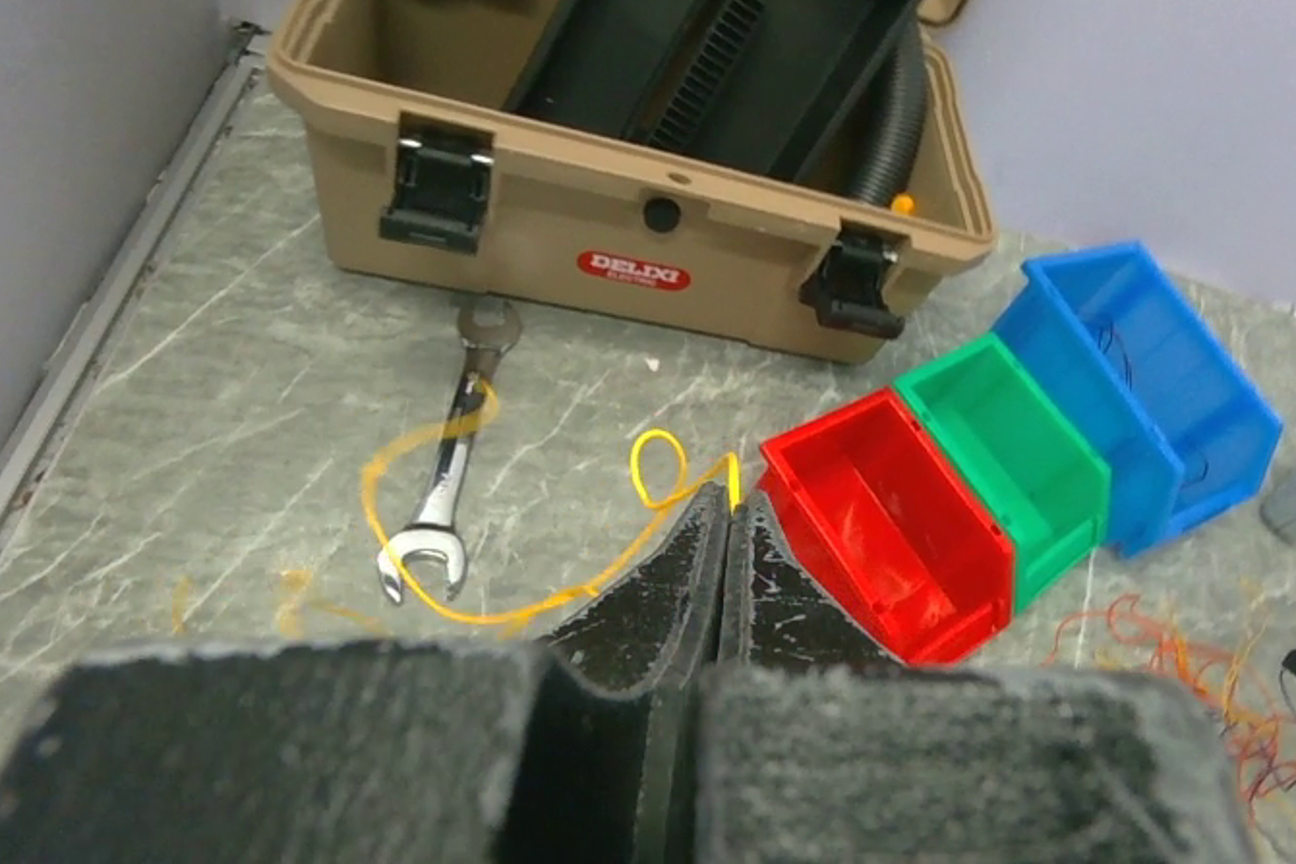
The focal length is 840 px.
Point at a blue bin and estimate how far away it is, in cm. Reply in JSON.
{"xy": [1115, 304], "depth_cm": 76.9}
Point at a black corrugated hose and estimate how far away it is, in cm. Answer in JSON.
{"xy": [904, 82], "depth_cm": 63.6}
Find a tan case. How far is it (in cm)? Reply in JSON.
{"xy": [409, 33], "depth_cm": 62.4}
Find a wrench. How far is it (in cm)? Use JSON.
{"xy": [424, 544], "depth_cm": 49.2}
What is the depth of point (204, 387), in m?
0.501
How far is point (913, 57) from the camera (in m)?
0.635
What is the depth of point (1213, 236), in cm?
90.9
